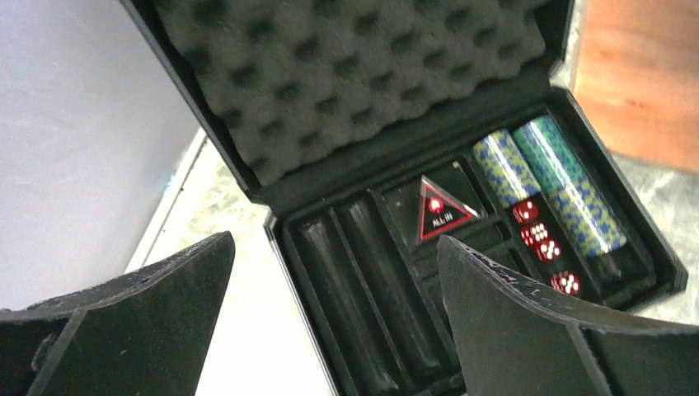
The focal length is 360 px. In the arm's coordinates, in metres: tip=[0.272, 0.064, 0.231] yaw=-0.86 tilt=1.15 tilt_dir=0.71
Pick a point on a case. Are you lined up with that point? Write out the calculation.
Case: at (358, 264)
Spot straight below the gripper: (341, 273)
Gap right in the picture ~ 0.016 m
Gap up in the picture ~ 0.008 m
Picture right, in the arm's axes = (cos(yaw), sin(yaw)) = (cos(-0.86), sin(-0.86)) = (0.652, -0.758)
Picture up, in the arm's axes = (-sin(yaw), cos(yaw)) = (0.758, 0.652)
Move = gap right * picture right + gap up * picture up = 0.016 * (0.652, -0.758) + 0.008 * (0.758, 0.652) = (0.016, -0.007) m
Goal = tip + move = (0.272, 0.064) + (0.016, -0.007) = (0.288, 0.057) m
Length of the move = sqrt(0.016**2 + (-0.007)**2) = 0.017 m
Lined up (within 0.02 m)? 0.017 < 0.02, so yes
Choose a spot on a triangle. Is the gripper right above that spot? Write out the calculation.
Triangle: at (445, 212)
Spot straight below the gripper: (341, 273)
Gap right in the picture ~ 0.103 m
Gap up in the picture ~ 0.060 m
Picture right, in the arm's axes = (cos(yaw), sin(yaw)) = (cos(-0.86), sin(-0.86)) = (0.652, -0.758)
Picture up, in the arm's axes = (-sin(yaw), cos(yaw)) = (0.758, 0.652)
Move = gap right * picture right + gap up * picture up = 0.103 * (0.652, -0.758) + 0.060 * (0.758, 0.652) = (0.113, -0.039) m
Goal = tip + move = (0.272, 0.064) + (0.113, -0.039) = (0.385, 0.025) m
Length of the move = sqrt(0.113**2 + (-0.039)**2) = 0.120 m
Lined up (within 0.02 m)? 0.120 >= 0.02, so no
